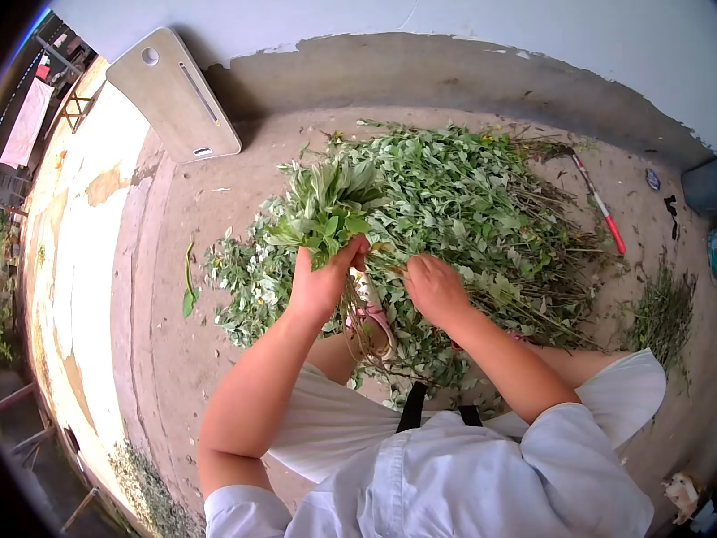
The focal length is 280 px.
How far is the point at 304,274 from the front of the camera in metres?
0.271

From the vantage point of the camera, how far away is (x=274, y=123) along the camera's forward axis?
88.1 cm

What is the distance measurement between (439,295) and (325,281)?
0.160 m

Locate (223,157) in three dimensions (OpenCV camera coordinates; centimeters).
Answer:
(-53.2, -42.2, 91.0)

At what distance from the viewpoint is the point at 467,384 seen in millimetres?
677

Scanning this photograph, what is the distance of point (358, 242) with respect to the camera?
29.2cm

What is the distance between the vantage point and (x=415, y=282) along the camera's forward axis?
361 millimetres

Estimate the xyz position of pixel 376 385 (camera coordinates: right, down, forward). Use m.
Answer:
(0.045, 0.327, 0.725)

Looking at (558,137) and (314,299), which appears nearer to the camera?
(314,299)

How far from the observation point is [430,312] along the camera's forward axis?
0.356 meters

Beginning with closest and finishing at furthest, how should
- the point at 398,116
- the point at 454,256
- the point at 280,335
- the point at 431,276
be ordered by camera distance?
the point at 280,335 → the point at 431,276 → the point at 454,256 → the point at 398,116

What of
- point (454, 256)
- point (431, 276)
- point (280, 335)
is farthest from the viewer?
point (454, 256)

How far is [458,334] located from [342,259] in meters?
0.189

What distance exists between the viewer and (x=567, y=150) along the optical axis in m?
0.671

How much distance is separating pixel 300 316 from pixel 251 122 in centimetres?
93.6

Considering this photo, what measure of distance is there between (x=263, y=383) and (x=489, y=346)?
272mm

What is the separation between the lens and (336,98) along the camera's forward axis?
78.0cm

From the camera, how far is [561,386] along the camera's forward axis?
268 millimetres

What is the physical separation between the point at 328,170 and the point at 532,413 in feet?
1.284

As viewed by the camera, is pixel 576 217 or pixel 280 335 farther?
pixel 576 217

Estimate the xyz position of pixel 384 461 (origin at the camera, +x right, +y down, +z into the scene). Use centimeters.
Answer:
(2.2, 19.8, 23.1)

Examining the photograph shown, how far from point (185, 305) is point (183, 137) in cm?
62.7

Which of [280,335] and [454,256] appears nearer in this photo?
[280,335]
